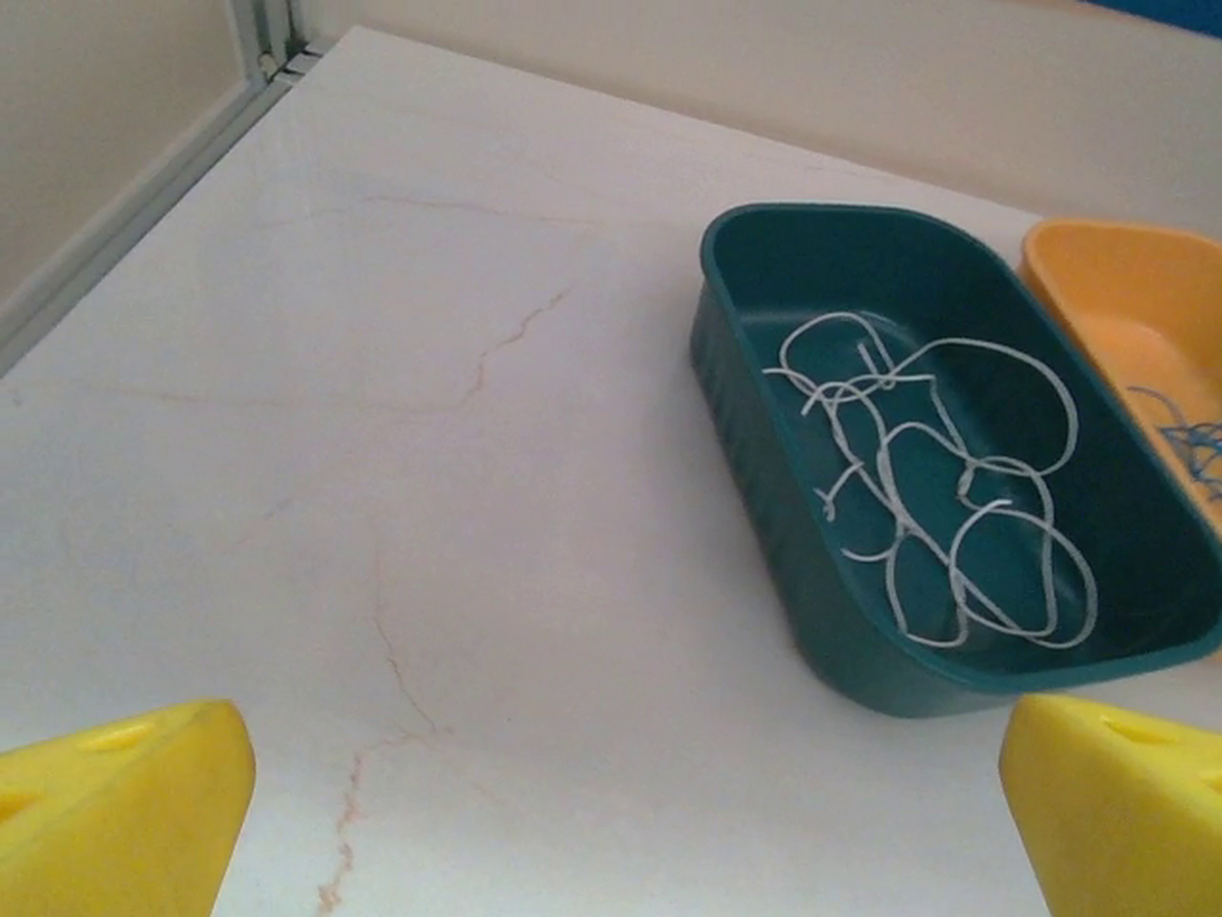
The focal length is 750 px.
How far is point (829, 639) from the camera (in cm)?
26.4
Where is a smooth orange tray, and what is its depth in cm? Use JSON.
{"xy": [1135, 291], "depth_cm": 44.7}
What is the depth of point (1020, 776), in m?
0.091
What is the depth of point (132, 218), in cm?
41.5
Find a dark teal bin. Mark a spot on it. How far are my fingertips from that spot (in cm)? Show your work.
Where the fingertips would meet: at (624, 737), depth ~ 9.4 cm
Dark teal bin: at (783, 262), depth ~ 38.4 cm
Forward = object depth - fingertip depth = 38.4 - 9.4 = 29.0 cm
Right of the fingertips ~ 8.6 cm
Down from the fingertips ~ -13.4 cm
Distance = sqrt(forward**2 + right**2 + down**2) = sqrt(29.0**2 + 8.6**2 + (-13.4)**2) = 33.1 cm
